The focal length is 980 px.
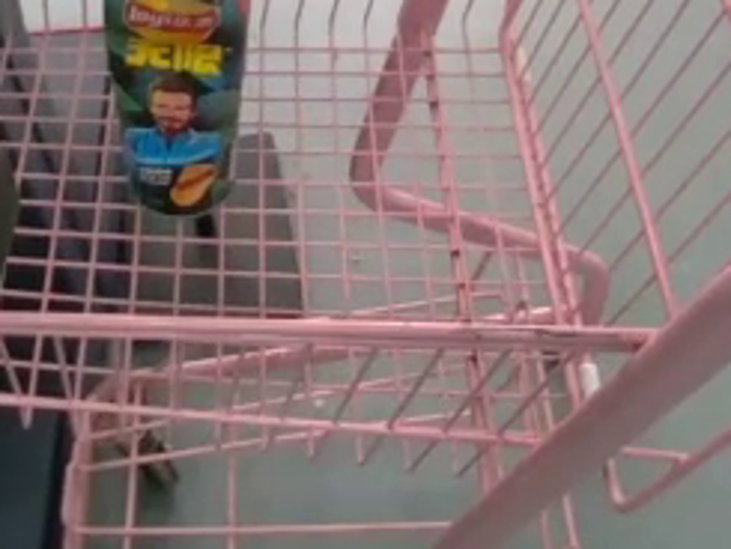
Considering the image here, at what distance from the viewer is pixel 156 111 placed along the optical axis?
446 mm

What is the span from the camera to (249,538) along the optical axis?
0.94 meters

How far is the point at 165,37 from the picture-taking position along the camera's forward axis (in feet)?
1.34

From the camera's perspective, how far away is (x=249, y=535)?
3.085ft

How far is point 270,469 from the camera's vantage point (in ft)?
3.21

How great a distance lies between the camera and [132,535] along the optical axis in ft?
2.81
